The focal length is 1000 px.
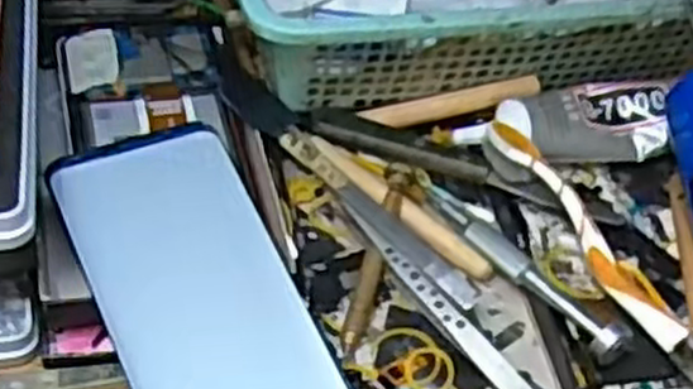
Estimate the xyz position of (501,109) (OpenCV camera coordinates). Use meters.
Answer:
(0.070, -0.039, 0.467)

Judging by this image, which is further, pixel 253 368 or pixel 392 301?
pixel 392 301

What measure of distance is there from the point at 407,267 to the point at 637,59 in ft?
0.534

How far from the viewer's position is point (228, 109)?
17.57 inches

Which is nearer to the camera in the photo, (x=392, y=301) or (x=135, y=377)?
(x=135, y=377)

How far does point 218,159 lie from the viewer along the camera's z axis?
1.338ft

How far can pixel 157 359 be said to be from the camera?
357 mm

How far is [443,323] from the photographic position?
0.393m

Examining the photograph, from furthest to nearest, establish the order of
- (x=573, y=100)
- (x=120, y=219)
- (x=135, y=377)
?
(x=573, y=100)
(x=120, y=219)
(x=135, y=377)

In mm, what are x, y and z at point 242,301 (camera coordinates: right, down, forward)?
(-40, 41, 378)

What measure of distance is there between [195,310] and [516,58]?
20.1cm

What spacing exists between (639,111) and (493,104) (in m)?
0.069

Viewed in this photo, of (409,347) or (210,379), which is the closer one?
(210,379)

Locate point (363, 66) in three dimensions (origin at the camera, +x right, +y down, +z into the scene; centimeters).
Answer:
(0.7, -5.7, 45.8)

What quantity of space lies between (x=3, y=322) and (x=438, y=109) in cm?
22.3

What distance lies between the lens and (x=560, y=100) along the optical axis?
464 millimetres

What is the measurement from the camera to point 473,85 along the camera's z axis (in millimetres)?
481

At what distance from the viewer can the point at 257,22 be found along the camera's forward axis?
426 millimetres

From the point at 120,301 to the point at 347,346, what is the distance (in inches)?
3.60

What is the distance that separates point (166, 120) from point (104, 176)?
0.170ft

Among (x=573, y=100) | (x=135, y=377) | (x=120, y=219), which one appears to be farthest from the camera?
(x=573, y=100)

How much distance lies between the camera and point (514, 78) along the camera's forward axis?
0.482 meters

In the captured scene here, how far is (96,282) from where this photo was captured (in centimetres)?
36.9
